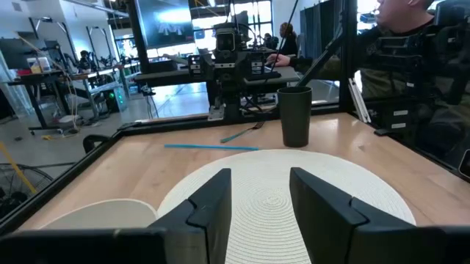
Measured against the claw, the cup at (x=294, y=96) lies right.
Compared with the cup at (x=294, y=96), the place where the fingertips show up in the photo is lower.
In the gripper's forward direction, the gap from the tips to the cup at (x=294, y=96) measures 40 cm.
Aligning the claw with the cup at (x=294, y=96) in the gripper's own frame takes 11 cm right and 4 cm down.
